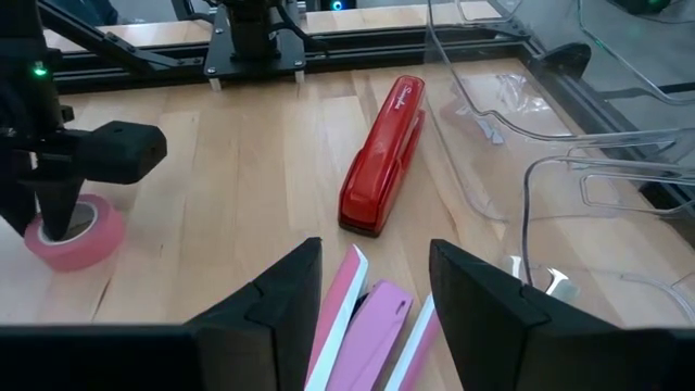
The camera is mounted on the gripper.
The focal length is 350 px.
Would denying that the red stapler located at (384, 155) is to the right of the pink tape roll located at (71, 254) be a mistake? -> Yes
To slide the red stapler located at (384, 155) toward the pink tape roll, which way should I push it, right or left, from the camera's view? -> Left
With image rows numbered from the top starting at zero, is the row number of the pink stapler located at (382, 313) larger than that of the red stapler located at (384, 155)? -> Yes
